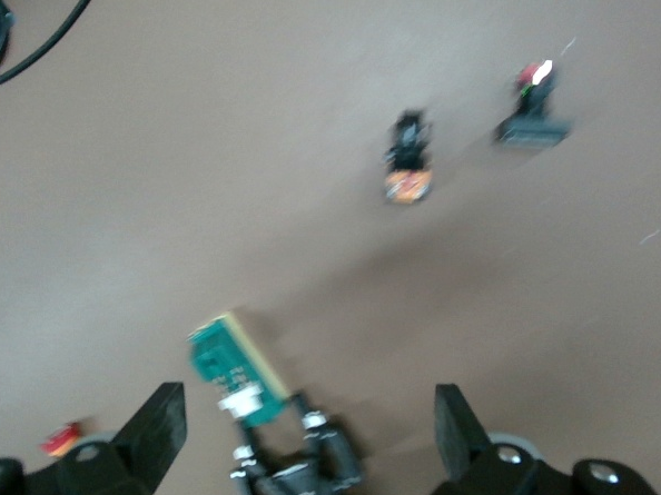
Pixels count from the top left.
### Estimate the distance between the camera and the point at (127, 356). (in centimetres) A rough figure will do.
49 cm

### What's the distance from my viewpoint to the point at (348, 236)? (in centimetres) A rough figure will do.
42 cm

### Quick one: depth of the switch at pixel (230, 364)? (in centimetres) A rough figure will do.
42 cm

### Camera-wise, the point at (26, 439) or the point at (191, 300), which is closer?
The point at (191, 300)

### The point at (614, 246): less than 50 cm from camera?
Yep

### Work out how far the point at (56, 149) is from the camera's viewpoint. (in centimetres) A rough figure will do.
44 cm

